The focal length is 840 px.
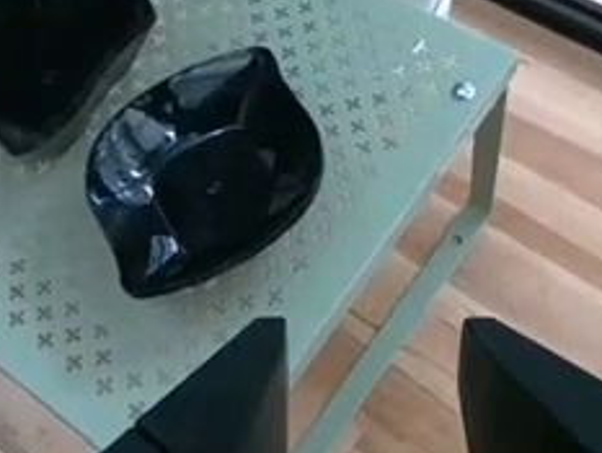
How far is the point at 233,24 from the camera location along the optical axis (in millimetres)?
382

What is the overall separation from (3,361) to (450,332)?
0.792 ft

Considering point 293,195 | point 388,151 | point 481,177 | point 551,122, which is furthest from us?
point 551,122

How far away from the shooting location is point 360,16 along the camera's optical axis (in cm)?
37.4

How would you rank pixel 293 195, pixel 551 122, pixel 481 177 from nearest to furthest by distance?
pixel 293 195 < pixel 481 177 < pixel 551 122

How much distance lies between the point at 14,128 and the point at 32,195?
0.131 feet

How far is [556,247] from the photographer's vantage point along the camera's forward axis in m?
0.48

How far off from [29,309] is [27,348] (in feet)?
0.05

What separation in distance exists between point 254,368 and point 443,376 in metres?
0.38

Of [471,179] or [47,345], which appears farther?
[471,179]

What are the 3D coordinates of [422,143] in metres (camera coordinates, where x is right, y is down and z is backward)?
(0.050, -0.034, -0.342)

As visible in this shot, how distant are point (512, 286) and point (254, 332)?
0.39 meters

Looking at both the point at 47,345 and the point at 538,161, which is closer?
the point at 47,345

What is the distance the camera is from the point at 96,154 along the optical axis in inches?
12.56

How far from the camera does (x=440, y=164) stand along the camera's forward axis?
338 millimetres

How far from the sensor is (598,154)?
0.50 m

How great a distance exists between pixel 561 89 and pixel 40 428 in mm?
369

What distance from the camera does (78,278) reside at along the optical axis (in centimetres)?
33.4

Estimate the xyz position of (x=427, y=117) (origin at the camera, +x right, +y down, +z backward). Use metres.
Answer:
(0.053, -0.045, -0.347)

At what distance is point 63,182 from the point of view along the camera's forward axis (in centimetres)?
35.6

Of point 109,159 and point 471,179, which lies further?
point 471,179

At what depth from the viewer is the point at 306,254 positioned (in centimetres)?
32.7

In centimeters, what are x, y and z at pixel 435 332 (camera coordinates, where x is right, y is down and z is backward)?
(7.4, 5.8, -46.4)
